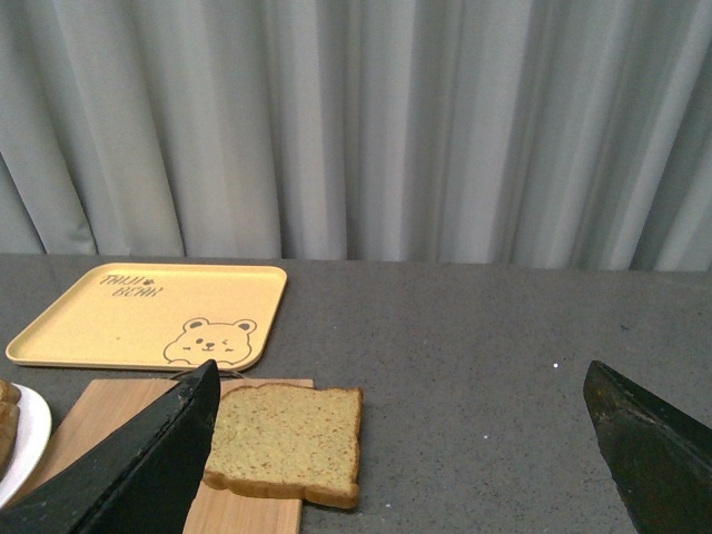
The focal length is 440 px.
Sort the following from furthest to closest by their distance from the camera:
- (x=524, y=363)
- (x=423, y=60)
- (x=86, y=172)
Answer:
1. (x=86, y=172)
2. (x=423, y=60)
3. (x=524, y=363)

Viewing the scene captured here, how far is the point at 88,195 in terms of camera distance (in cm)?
69.8

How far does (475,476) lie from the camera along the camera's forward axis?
15.30 inches

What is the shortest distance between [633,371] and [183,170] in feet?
2.17

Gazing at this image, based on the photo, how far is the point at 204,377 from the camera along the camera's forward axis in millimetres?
90

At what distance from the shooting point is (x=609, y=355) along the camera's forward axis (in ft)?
1.73

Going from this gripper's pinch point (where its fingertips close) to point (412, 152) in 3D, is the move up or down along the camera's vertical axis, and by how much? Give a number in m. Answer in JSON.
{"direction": "up", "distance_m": 0.200}

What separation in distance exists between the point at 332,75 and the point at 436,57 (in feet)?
0.48

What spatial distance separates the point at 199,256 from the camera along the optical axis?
0.75 meters

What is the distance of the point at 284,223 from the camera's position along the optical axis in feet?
2.43

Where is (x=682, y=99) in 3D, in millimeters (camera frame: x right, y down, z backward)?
(436, -232, -587)

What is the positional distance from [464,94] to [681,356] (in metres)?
0.44

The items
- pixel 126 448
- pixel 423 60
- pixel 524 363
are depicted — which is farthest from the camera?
pixel 423 60

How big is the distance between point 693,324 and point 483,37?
47.5 centimetres

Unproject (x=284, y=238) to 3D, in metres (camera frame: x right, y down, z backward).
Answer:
(-0.123, -0.058, -0.756)

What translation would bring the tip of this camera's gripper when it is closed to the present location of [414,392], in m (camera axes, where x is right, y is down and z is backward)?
(0.054, 0.106, -0.376)

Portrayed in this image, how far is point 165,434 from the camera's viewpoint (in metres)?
0.07

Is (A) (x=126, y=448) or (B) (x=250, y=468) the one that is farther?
(B) (x=250, y=468)

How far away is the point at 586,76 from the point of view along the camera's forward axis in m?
0.59

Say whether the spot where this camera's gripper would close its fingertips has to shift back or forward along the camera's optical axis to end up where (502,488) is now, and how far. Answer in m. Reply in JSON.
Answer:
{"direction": "forward", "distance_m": 0.278}

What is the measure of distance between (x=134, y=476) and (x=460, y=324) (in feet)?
1.78

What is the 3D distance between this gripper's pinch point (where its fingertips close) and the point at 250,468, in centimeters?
31.8

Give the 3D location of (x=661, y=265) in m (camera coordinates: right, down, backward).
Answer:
(0.501, -0.012, -0.721)

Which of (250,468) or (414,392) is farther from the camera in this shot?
(414,392)

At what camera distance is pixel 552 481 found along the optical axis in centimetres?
38.4

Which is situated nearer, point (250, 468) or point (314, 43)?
point (250, 468)

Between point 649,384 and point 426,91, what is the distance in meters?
0.46
